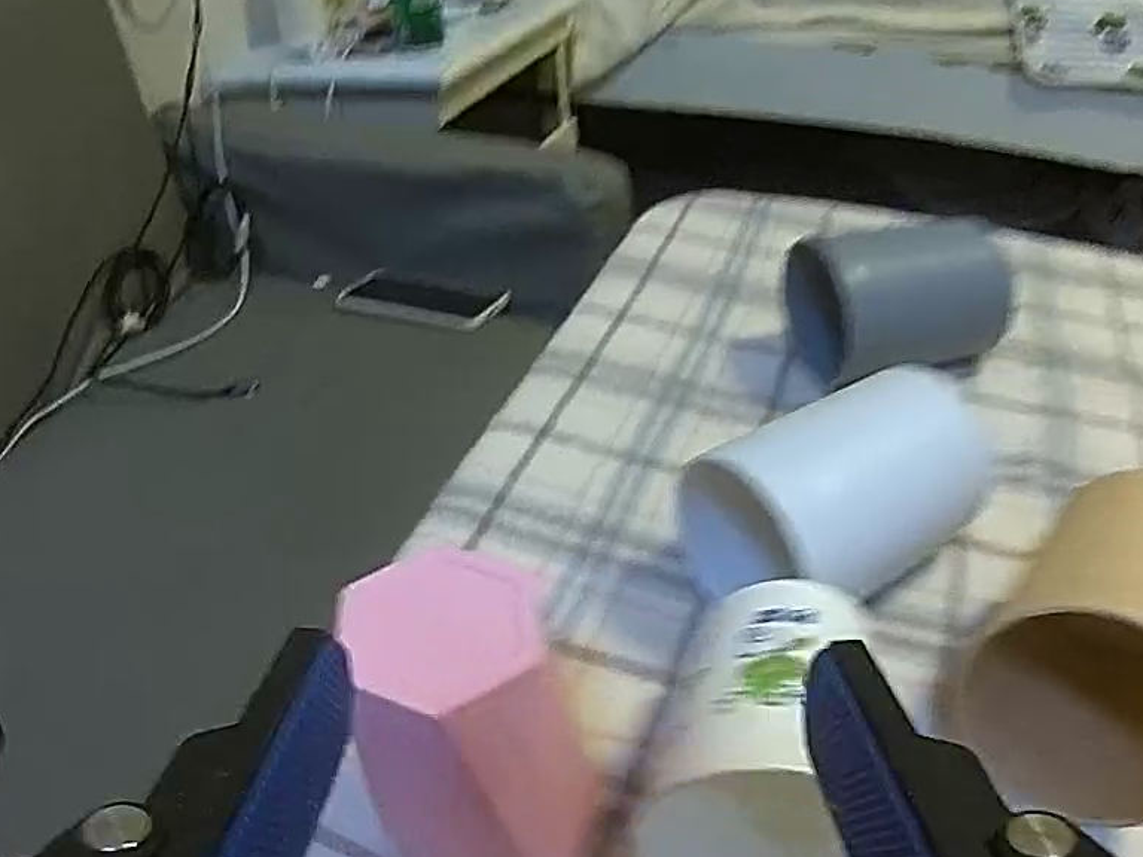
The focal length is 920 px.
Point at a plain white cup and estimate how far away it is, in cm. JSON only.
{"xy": [849, 490], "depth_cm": 28.1}
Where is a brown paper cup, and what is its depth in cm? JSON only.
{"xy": [1088, 691], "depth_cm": 27.6}
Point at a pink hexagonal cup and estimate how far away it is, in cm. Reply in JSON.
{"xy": [469, 746], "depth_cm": 19.3}
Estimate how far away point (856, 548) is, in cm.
28.0
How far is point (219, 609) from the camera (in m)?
0.600
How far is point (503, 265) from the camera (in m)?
0.884
